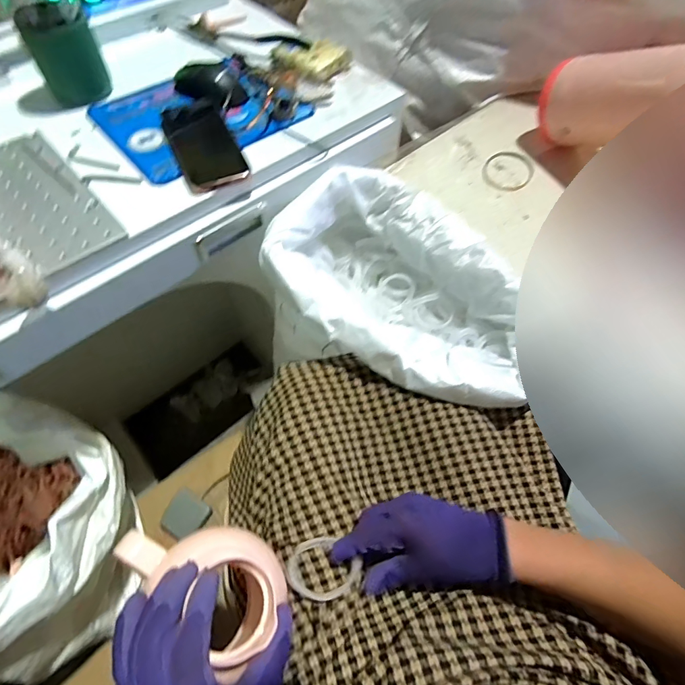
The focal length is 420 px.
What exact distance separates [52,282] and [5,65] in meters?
0.430

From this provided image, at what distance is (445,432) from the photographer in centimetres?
49.8

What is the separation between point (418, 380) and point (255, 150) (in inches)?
13.86

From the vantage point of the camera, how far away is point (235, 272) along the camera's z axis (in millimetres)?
678

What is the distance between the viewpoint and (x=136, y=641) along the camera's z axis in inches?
11.83

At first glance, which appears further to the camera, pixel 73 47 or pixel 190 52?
pixel 190 52

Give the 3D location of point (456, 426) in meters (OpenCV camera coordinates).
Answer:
(0.138, 0.102, 0.504)

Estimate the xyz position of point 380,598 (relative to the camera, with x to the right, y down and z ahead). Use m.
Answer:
(0.038, 0.254, 0.412)

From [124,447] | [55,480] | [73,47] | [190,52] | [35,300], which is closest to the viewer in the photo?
[35,300]

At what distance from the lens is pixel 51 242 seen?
0.447 metres

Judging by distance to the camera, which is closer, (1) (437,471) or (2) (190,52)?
(1) (437,471)

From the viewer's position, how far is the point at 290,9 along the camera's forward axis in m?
0.995

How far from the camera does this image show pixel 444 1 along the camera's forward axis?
70.9 centimetres

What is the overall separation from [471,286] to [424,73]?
479 mm

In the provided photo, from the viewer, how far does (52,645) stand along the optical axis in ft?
1.902

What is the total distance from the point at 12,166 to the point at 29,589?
0.507 m

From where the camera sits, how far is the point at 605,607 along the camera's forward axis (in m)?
0.351

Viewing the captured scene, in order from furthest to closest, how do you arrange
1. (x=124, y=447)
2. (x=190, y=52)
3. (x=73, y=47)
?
(x=124, y=447), (x=190, y=52), (x=73, y=47)

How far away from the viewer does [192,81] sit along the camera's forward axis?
58.9 cm

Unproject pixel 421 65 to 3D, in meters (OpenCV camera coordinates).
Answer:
(0.151, -0.528, 0.794)

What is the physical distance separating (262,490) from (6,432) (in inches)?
16.43

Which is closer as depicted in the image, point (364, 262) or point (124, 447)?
point (364, 262)

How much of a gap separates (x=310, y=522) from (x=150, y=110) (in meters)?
0.583
